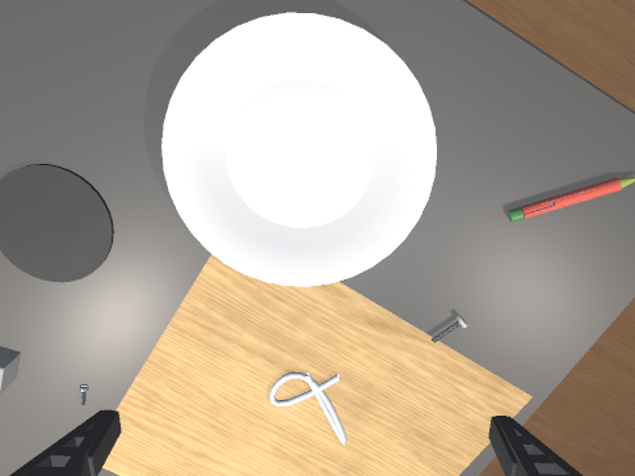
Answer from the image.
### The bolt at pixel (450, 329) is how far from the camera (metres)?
0.443 metres

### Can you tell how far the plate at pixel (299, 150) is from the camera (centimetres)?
39.6 centimetres

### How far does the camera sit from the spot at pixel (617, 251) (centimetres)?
42.4 centimetres

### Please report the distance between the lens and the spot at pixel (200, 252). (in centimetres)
43.1 centimetres

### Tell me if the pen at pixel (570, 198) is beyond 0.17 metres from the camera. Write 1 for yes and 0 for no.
1

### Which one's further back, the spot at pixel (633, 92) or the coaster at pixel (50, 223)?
the spot at pixel (633, 92)

